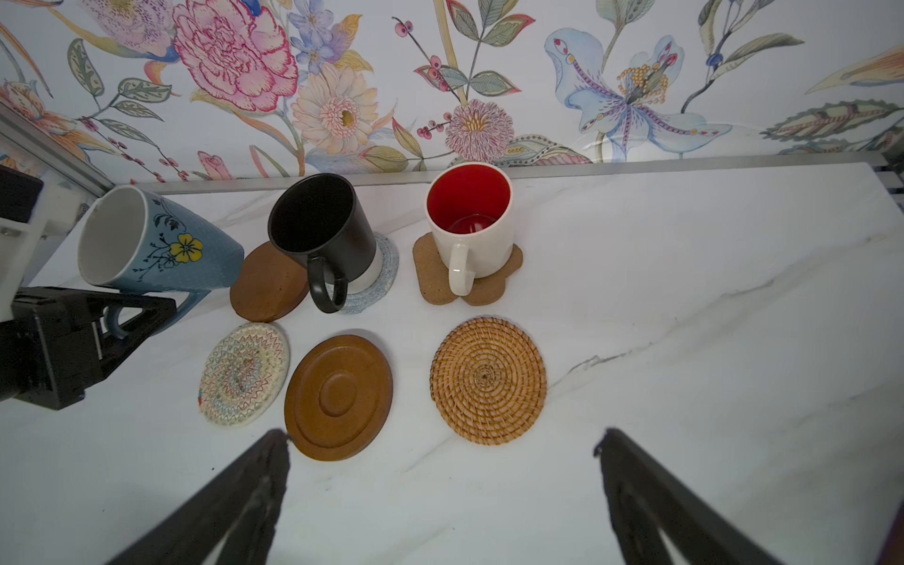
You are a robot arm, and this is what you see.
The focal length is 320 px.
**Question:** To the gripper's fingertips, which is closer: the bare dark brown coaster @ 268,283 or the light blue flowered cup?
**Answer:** the light blue flowered cup

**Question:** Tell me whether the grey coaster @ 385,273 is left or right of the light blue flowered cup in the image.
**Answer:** right

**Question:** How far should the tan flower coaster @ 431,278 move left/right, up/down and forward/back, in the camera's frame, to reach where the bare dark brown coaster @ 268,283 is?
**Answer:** 20.1 centimetres left, 0.6 centimetres down and 3.3 centimetres forward

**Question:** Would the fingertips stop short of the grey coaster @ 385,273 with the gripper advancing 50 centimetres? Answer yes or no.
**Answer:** no

